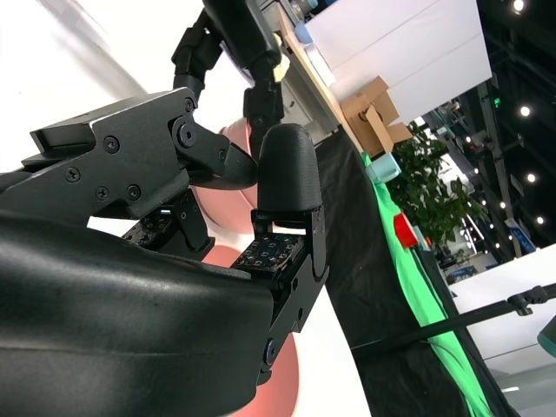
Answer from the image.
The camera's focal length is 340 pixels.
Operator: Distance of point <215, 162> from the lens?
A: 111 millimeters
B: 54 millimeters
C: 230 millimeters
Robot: A
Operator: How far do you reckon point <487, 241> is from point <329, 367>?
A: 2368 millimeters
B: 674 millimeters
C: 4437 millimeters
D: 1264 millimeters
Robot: C
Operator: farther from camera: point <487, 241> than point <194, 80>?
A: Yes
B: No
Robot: A
